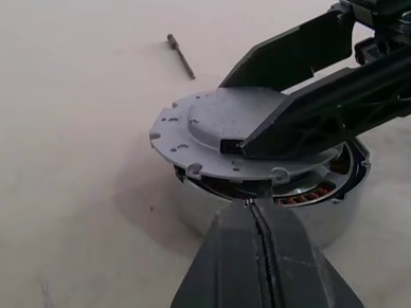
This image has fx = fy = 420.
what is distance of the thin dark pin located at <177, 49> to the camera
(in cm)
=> Close to 33.5 cm.
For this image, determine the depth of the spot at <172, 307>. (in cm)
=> I'd say 6.7 cm.
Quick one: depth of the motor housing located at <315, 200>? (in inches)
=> Somewhere near 5.9 in.
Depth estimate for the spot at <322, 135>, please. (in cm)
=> I'd estimate 15.6 cm.
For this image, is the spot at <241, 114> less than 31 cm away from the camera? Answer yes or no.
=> yes
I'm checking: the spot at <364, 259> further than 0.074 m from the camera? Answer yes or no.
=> yes
